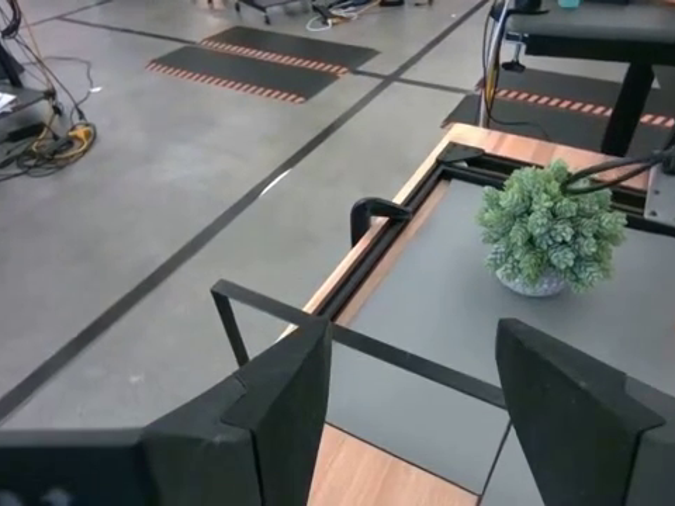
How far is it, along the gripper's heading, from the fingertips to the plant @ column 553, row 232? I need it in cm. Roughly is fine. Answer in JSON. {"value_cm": 32}
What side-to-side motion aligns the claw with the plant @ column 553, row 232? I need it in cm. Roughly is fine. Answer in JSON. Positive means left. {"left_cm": -16}
